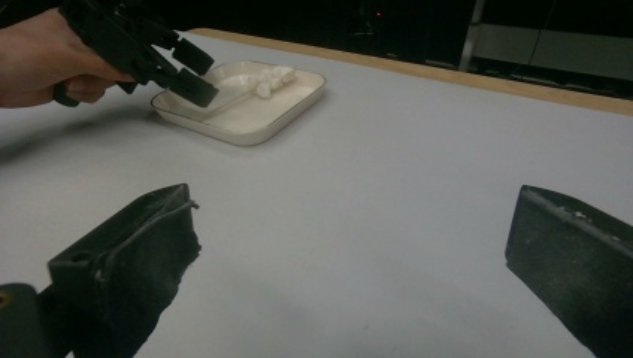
Of the two, the surface at 256,82 and the surface at 126,291, the one nearest the camera is the surface at 126,291.
The z-distance from the camera to the surface at 106,143 is thirty-one centimetres.
In this image, the depth of the surface at 121,35 is roughly twenty-seven centimetres.
The distance from the surface at 106,143 to the surface at 126,291 is thirty centimetres.
Of the surface at 329,284 and the surface at 508,60, the one farther from the camera is the surface at 508,60.
The surface at 385,96 lies at roughly thirty-seven centimetres from the camera.
The real-world distance between the surface at 329,284 and the surface at 508,60 is approximately one hundred seventy-six centimetres.
